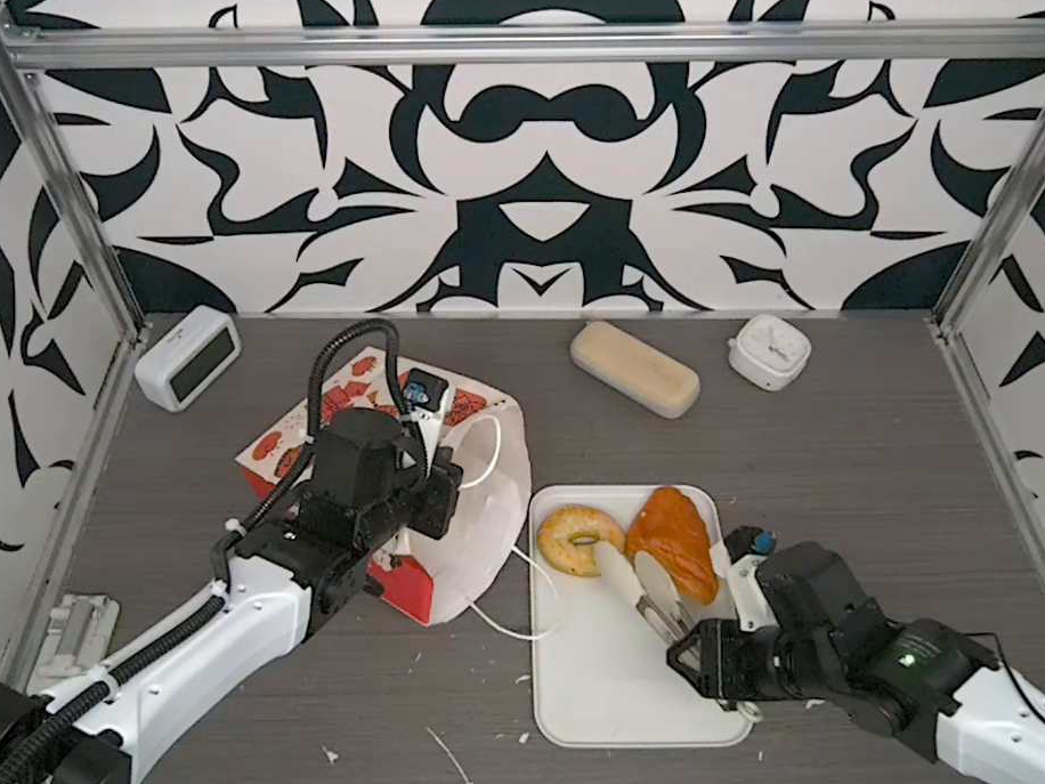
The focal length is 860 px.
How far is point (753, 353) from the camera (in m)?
1.140
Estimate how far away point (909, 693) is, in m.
0.564
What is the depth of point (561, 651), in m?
0.905
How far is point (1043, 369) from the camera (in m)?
1.081
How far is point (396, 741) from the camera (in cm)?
86.5
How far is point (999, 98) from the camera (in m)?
1.016
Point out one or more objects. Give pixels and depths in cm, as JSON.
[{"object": "small white lidded container", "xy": [766, 349], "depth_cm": 115.3}, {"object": "beige oblong sponge block", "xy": [634, 369], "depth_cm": 112.7}, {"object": "white digital alarm clock", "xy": [201, 350], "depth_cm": 110.0}]
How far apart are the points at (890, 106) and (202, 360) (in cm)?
90.1
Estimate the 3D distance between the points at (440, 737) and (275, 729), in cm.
16.5
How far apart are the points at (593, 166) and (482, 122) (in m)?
0.152
